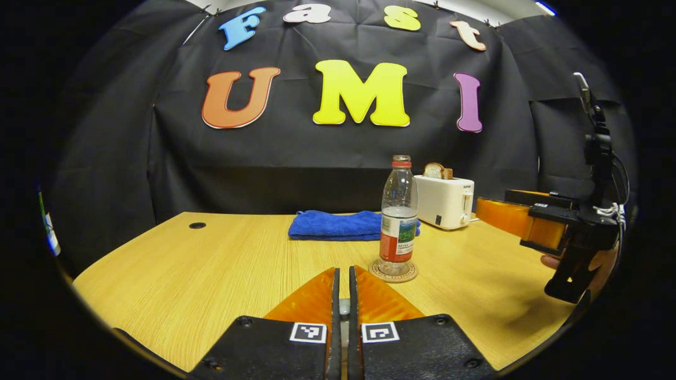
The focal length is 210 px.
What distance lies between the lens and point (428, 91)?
0.599m

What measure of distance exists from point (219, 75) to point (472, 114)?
998 mm

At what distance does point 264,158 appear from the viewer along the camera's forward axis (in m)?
0.610

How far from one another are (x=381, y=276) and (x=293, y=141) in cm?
50.8

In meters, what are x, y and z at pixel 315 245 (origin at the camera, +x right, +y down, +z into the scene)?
(-0.050, 0.141, 0.432)

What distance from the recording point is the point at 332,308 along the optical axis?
0.090 m

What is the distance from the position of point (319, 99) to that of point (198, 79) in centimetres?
53.5

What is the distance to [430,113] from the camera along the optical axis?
24.05 inches

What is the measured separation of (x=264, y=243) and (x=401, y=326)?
0.416 metres

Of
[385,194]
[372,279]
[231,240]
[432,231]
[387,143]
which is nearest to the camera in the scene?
[372,279]

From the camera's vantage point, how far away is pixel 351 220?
515mm

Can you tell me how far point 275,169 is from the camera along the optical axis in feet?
2.025

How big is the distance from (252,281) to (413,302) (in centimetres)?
24.8

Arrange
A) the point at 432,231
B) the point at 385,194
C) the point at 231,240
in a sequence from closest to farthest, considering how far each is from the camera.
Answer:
the point at 385,194 → the point at 231,240 → the point at 432,231

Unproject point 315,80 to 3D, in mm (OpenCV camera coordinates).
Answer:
(-83, -428, 599)

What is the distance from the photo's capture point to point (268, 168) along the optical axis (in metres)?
0.615

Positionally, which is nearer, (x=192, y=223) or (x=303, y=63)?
(x=192, y=223)

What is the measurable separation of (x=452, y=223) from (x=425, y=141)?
334 millimetres

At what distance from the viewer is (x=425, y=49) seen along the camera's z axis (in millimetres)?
571

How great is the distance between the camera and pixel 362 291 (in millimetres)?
109

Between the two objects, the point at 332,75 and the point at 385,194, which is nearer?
the point at 385,194

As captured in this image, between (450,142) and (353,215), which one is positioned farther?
(450,142)

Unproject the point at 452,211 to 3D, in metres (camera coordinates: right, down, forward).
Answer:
(0.296, 0.064, 0.462)
